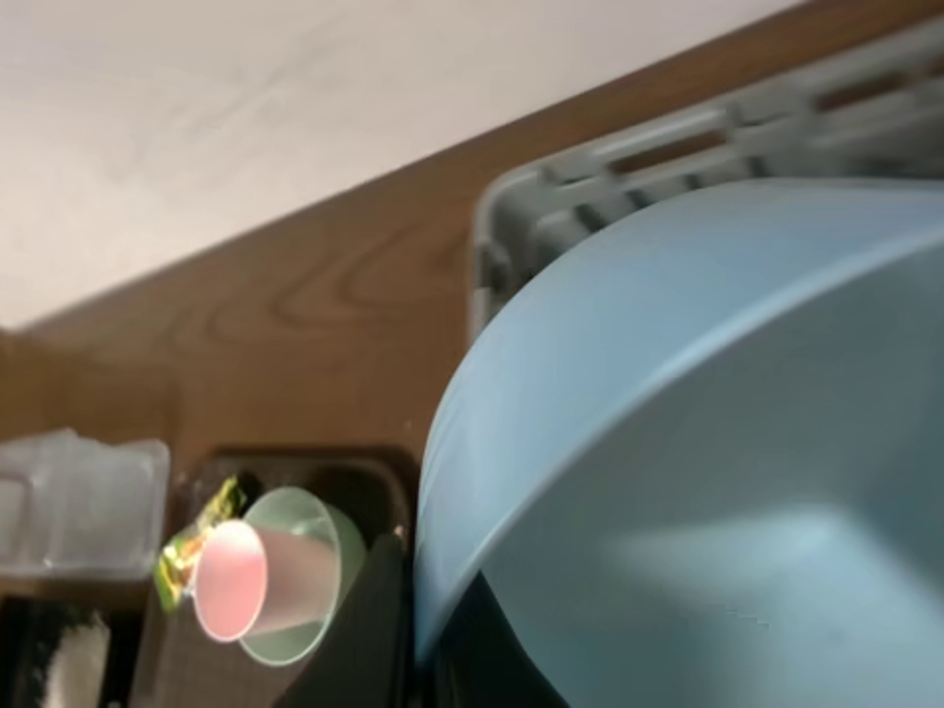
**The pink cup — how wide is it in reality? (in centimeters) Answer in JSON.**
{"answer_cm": 6.3}

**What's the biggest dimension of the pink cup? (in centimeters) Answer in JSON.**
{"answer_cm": 10.0}

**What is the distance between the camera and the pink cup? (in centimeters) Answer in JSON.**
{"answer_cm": 40.5}

